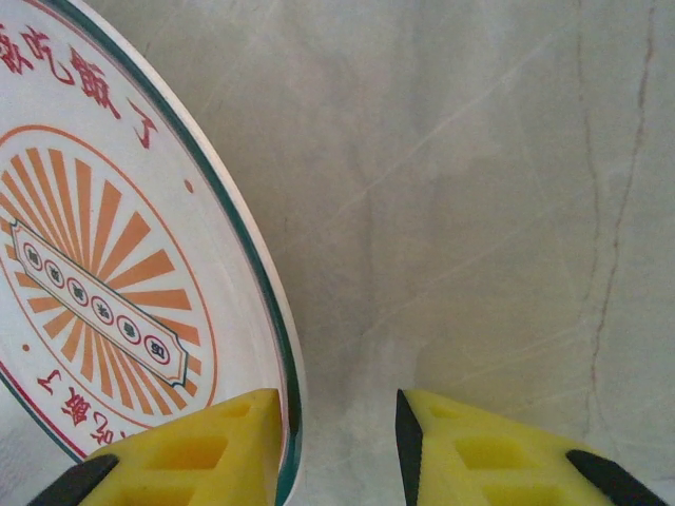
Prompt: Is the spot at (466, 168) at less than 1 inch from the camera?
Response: Nope.

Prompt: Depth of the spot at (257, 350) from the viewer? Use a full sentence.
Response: The distance between the camera and the spot at (257, 350) comes out to 4.3 inches.

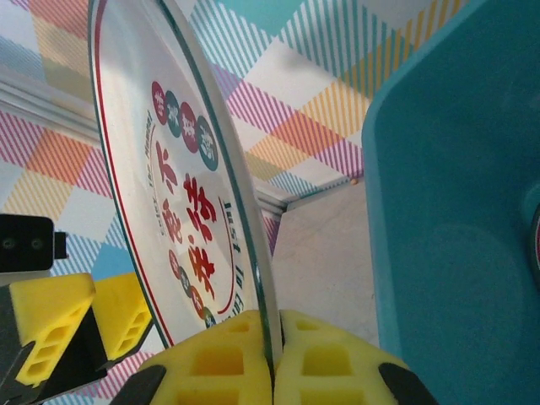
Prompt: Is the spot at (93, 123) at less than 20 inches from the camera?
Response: Nope.

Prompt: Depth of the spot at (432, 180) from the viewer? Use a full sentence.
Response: The distance between the camera and the spot at (432, 180) comes out to 10.2 inches.

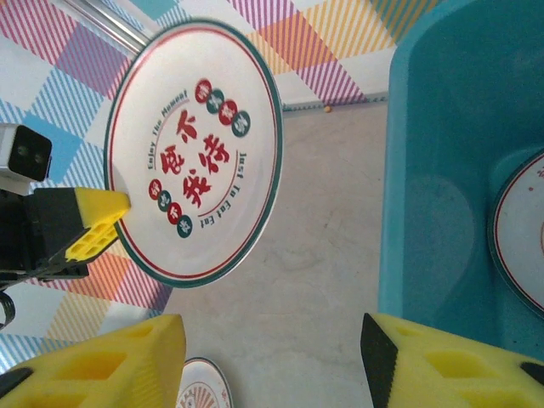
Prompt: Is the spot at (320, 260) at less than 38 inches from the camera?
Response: Yep.

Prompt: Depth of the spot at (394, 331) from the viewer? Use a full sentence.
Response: The distance between the camera and the spot at (394, 331) comes out to 3.0 inches.

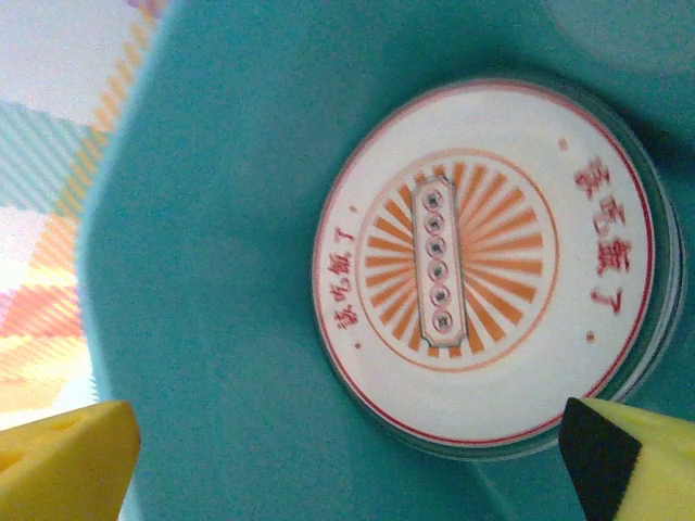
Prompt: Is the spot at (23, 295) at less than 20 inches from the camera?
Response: Yep.

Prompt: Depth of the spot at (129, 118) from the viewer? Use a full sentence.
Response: The distance between the camera and the spot at (129, 118) comes out to 7.7 inches.

